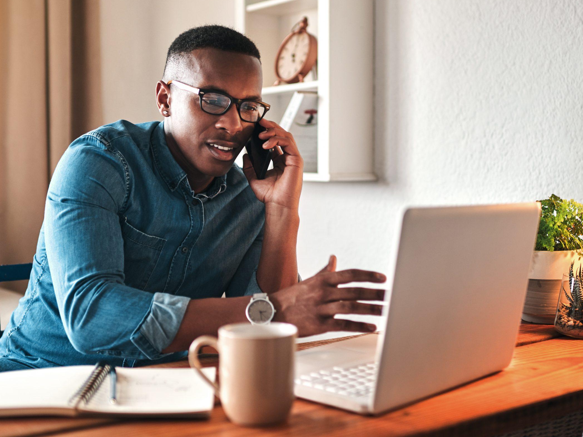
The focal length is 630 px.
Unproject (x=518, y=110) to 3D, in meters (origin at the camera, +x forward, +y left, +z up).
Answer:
(1.63, -0.60, 0.28)

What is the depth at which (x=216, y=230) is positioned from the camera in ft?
4.50

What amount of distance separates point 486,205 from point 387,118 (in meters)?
1.27

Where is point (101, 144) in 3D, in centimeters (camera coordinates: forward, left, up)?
(120, 36, 14)

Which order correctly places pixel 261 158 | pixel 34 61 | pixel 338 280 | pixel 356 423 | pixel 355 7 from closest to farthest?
pixel 356 423 < pixel 338 280 < pixel 261 158 < pixel 355 7 < pixel 34 61

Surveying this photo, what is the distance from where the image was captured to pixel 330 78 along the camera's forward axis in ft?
6.32

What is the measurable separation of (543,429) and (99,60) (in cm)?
245

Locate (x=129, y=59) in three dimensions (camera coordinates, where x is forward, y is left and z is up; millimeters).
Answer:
(2898, 738, 724)

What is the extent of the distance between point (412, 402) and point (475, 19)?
1.31 m

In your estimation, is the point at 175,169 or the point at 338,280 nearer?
the point at 338,280

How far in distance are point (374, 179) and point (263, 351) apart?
1.42 meters

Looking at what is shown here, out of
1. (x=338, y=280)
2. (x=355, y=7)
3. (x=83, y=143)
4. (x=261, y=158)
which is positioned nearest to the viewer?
(x=338, y=280)

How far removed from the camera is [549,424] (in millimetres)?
1027

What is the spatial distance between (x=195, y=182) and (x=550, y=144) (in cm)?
89

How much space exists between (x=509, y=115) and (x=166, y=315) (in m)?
1.14

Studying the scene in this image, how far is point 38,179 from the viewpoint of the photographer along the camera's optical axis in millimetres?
2674

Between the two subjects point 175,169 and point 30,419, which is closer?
point 30,419

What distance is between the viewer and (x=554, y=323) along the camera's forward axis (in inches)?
45.6

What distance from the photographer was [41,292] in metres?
1.29

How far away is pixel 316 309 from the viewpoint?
0.90m

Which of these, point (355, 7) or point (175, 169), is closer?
point (175, 169)

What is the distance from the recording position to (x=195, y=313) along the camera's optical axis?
92cm

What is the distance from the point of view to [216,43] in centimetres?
133
